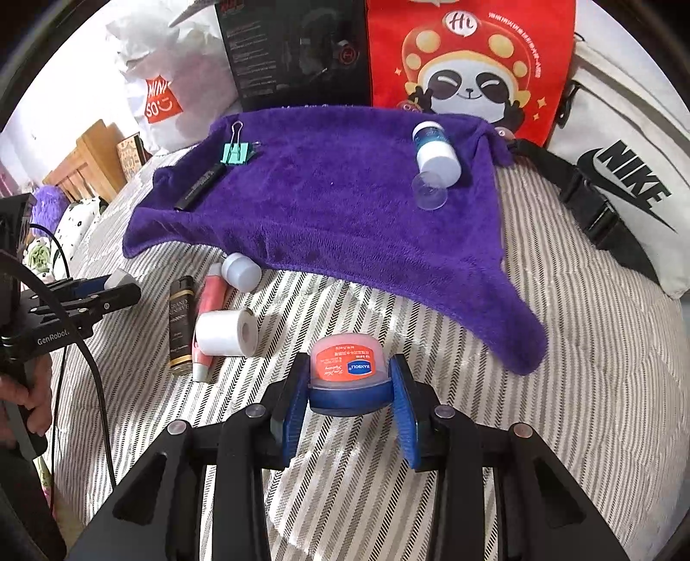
From the lens, point (448, 171) is about 195 millimetres away.
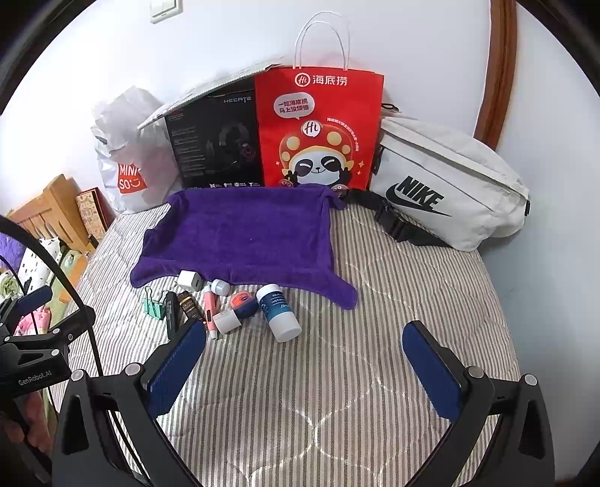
From the lens, point (213, 308) is about 310 millimetres away.
